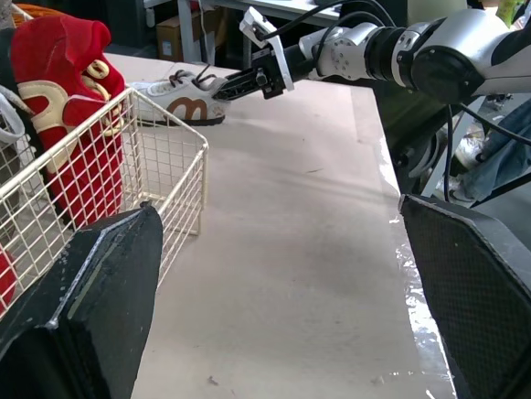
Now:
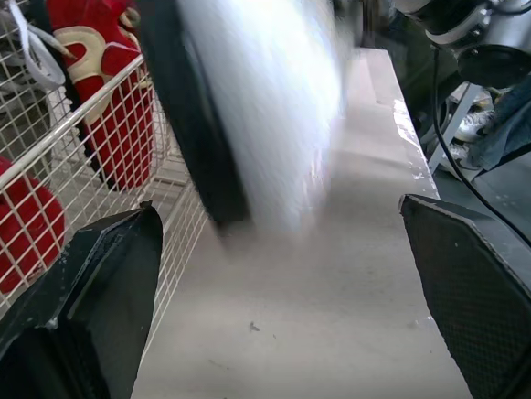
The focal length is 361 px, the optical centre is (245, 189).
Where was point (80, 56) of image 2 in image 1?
[42, 108]
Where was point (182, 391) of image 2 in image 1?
out of view
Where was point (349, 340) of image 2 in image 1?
[309, 398]
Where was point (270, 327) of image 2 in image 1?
[229, 381]
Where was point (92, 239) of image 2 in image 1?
on the gripper
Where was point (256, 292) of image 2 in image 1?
[218, 342]
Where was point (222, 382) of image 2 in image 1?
out of view
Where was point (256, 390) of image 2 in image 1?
out of view
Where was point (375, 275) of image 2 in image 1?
[342, 326]
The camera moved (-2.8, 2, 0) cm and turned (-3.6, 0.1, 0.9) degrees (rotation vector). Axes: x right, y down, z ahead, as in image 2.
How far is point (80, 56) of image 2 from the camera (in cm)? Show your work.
Same point in image 1: (42, 108)
Lens distortion: small
Without the rotation = (42, 108) rotated by (3.6, -0.1, -0.9) degrees = (36, 87)
Parallax in x = 36 - 80 = -44 px
Pixels from centre = 36 - 245 = -209 px
Depth = (focal length · move right - pixels from centre · move ahead) / parallax = (361 · (-2.8) - (-209) · 0) / (-44) = (-1010.8 - 0) / (-44) = -1010.8 / (-44) = 23.0 cm
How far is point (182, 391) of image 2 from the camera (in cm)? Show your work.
Same point in image 1: out of view, so can't triangulate
Depth ≈ 22.7 cm
